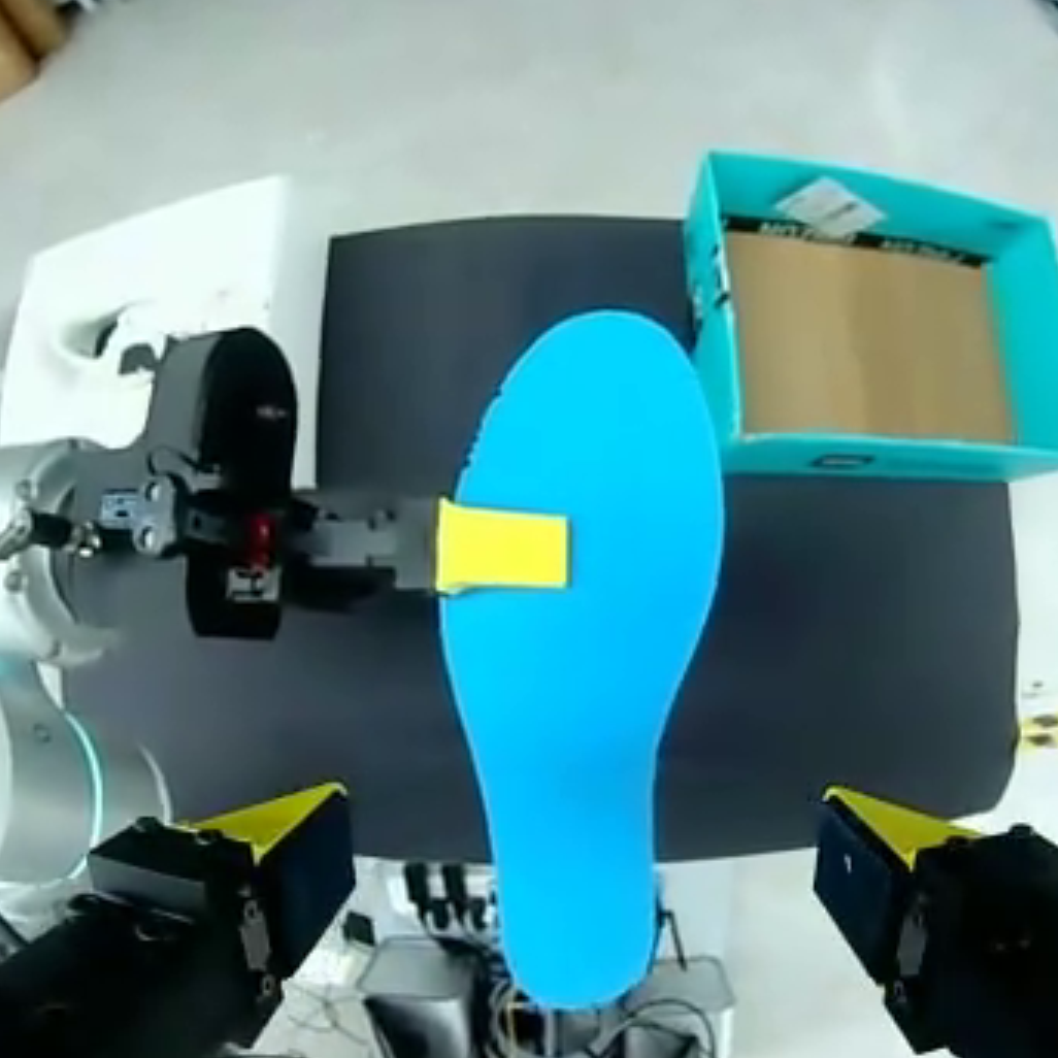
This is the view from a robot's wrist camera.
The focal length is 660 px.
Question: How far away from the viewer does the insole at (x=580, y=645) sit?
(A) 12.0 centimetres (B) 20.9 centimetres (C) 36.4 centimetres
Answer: B

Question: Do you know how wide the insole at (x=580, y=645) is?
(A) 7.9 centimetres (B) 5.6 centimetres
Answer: A

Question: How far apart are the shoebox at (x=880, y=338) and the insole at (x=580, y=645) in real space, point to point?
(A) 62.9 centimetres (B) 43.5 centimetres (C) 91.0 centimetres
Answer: A

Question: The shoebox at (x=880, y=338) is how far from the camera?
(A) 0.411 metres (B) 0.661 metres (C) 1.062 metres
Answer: B

